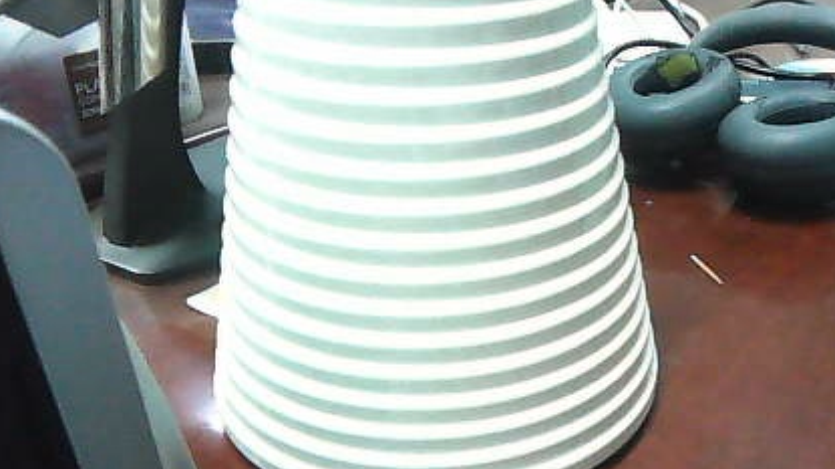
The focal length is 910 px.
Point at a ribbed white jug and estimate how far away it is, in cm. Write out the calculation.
Location: (437, 347)
Opposite edges: (228, 187), (624, 187)
Size in pixels = 624 - 228 = 396 px
Actual size ≈ 12.6 cm
Depth = focal length * actual size / size in pixels = 910 * 12.6 / 396 = 29.0 cm
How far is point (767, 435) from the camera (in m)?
0.330
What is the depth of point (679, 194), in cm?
51.7
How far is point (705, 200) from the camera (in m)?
0.510
